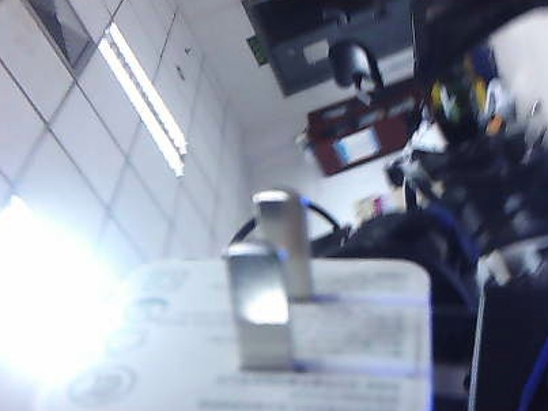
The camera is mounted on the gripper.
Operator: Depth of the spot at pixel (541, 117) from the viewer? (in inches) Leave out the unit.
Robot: 174.2
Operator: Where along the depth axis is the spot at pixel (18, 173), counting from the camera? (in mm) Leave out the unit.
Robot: 3096
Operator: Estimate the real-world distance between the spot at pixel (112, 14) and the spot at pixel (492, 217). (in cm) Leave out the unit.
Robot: 316.3
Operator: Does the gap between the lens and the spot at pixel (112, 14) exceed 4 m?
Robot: yes
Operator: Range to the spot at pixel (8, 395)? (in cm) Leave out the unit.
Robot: 256.1
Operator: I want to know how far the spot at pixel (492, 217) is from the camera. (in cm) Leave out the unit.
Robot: 340.7
